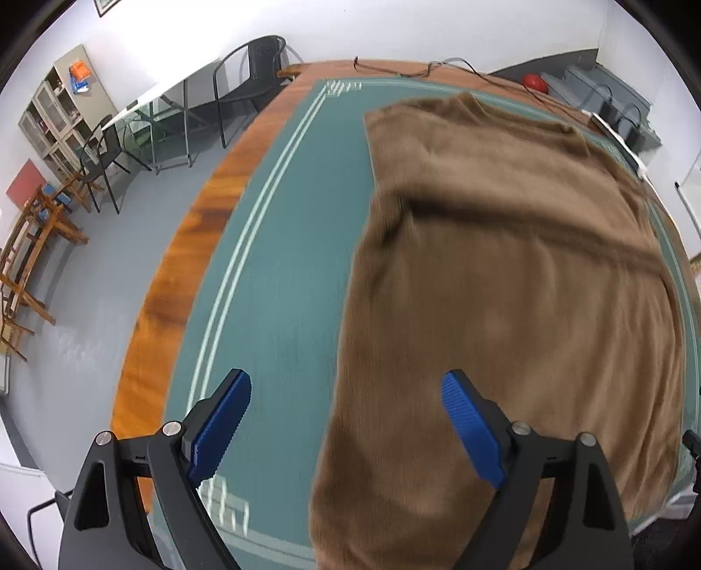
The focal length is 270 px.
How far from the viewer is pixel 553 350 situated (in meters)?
0.165

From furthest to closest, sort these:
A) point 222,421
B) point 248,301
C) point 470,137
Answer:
point 470,137 > point 248,301 > point 222,421

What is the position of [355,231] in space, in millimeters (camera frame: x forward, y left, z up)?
(250, -9, 65)

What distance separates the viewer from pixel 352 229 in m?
0.252

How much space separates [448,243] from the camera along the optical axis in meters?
0.217

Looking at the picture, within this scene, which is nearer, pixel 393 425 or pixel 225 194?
pixel 393 425

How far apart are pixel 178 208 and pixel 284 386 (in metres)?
1.766

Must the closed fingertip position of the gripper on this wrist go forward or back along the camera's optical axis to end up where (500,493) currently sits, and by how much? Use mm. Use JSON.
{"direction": "back", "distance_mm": 85}

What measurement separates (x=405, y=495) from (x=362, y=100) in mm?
542

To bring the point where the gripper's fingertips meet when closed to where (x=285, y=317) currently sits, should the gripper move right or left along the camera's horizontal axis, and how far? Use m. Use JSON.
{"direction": "left", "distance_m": 0.049}

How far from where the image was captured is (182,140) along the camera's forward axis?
6.160 ft

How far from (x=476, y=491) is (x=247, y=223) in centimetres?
32.1

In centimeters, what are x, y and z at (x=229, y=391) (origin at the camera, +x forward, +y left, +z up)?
(8.9, 4.3, -3.4)

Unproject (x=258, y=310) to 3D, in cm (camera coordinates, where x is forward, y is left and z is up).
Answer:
(22.6, 7.5, -0.9)

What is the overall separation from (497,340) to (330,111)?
0.423m

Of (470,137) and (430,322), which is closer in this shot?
(430,322)

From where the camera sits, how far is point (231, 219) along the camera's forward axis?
27.9cm

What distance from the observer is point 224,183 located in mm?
317

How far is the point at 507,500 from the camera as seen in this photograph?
4.1cm

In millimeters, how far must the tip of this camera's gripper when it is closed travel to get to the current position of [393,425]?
65

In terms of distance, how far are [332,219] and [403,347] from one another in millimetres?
147

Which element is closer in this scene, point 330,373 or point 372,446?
point 372,446

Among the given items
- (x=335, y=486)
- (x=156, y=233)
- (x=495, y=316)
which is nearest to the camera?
(x=335, y=486)

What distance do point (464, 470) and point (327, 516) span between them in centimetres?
9.7

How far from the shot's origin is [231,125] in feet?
6.071

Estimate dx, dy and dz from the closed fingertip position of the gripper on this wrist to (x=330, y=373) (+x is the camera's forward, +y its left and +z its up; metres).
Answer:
(0.066, 0.011, -0.021)

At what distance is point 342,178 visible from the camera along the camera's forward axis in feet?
0.944
